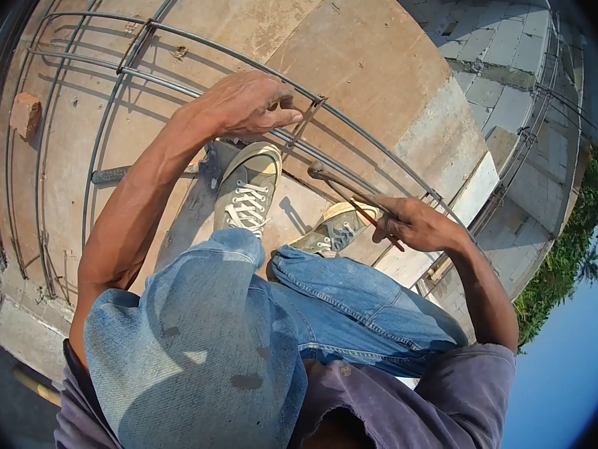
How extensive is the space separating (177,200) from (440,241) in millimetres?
462

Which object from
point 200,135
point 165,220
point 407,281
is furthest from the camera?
point 407,281

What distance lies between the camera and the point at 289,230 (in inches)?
20.75

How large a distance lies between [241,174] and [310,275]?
0.227 metres

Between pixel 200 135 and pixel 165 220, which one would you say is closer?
pixel 200 135

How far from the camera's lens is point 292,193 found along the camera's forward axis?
0.473 meters

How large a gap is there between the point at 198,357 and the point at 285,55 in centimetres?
41.3

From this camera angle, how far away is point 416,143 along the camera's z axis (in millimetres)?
467

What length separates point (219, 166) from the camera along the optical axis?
0.390 metres

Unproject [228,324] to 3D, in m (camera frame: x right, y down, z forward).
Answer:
(-0.035, 0.050, 0.105)

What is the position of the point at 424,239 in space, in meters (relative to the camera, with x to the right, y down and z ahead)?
(0.162, 0.019, 0.265)

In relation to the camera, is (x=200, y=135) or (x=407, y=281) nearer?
(x=200, y=135)

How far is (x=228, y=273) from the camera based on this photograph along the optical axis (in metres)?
0.153

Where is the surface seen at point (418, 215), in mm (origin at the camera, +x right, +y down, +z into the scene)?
(155, -12, 269)

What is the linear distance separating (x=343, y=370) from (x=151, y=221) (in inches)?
10.81

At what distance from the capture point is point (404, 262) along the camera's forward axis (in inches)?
27.98

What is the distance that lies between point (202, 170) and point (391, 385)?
43.9 centimetres

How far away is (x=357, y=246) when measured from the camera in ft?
1.990

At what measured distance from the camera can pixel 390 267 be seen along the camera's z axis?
0.708m

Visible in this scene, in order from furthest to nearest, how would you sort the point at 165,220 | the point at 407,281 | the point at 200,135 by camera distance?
1. the point at 407,281
2. the point at 165,220
3. the point at 200,135

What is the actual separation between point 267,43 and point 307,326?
476mm

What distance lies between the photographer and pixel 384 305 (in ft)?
1.193
